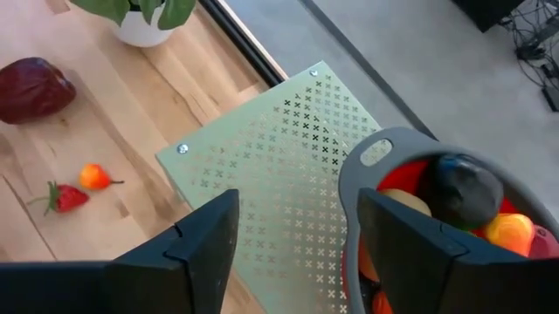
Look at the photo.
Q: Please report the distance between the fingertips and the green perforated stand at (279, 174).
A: 0.165 m
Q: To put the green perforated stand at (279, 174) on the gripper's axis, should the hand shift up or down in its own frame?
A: down
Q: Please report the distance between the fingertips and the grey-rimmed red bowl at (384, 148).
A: 0.134 m
